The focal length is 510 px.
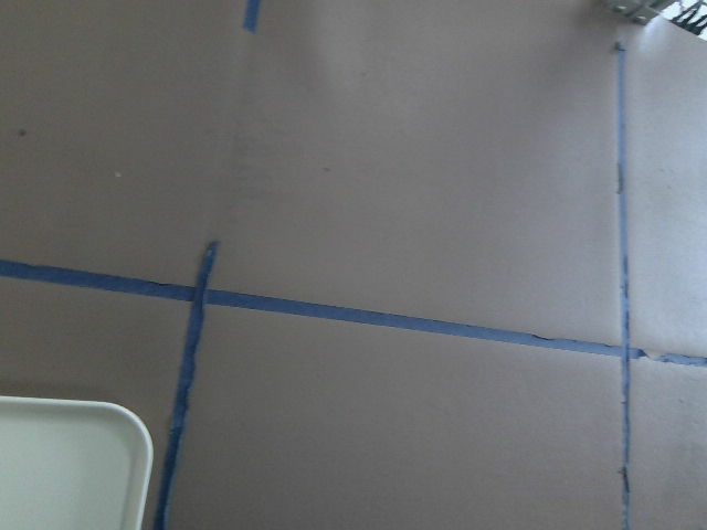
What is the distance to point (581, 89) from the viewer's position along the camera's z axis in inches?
20.94

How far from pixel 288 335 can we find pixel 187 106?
0.586 ft

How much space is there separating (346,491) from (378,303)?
13.9 centimetres

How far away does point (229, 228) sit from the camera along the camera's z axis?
1.193 feet

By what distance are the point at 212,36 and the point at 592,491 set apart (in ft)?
1.612

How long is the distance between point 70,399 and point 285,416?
0.442 feet

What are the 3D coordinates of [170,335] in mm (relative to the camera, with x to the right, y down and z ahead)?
(-120, 44, 337)

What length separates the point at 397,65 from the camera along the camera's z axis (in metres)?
0.445

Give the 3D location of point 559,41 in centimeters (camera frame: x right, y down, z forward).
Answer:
(21.3, -23.5, 53.1)

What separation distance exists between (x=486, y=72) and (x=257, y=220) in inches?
10.62

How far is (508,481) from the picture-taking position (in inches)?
16.52

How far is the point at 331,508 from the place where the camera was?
35.9 cm

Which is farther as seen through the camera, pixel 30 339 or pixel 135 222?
pixel 135 222

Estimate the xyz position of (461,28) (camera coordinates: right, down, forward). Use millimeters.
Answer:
(100, -225, 481)

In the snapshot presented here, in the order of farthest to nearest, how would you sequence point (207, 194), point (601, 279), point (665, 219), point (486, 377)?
1. point (665, 219)
2. point (601, 279)
3. point (486, 377)
4. point (207, 194)

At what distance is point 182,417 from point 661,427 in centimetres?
44.7

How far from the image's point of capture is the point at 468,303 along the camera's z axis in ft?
1.423

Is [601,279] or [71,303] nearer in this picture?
[71,303]

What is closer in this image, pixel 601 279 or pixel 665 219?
pixel 601 279

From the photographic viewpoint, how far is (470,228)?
447mm

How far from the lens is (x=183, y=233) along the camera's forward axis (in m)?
0.351

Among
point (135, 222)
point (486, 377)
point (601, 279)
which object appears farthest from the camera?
point (601, 279)

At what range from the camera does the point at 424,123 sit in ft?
1.465
